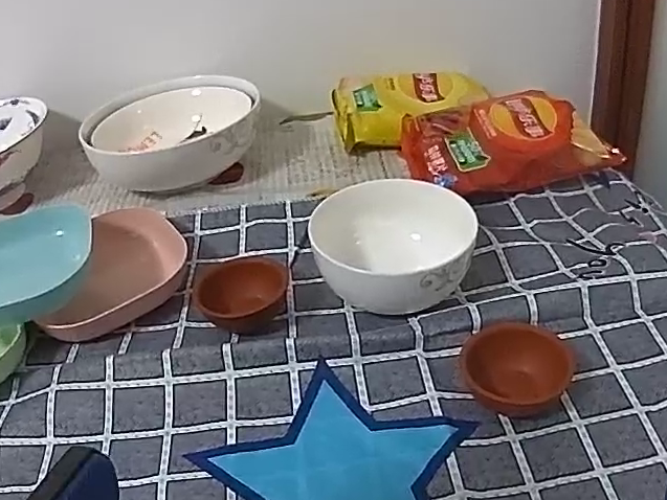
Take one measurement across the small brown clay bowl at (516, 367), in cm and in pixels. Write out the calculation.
Physical size ~ 7.2 cm
Edges: (461, 370), (574, 370)
Size in the image = 574 - 461 = 113 px
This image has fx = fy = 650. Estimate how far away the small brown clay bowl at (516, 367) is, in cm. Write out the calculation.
Distance = focal length * physical size / size in the image = 650 * 7.2 / 113 = 41.4 cm
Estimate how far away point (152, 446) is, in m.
0.381
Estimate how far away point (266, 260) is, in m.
0.484
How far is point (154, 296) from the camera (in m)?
0.461
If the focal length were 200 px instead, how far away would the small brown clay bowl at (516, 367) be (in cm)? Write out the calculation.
Distance = focal length * physical size / size in the image = 200 * 7.2 / 113 = 12.7 cm
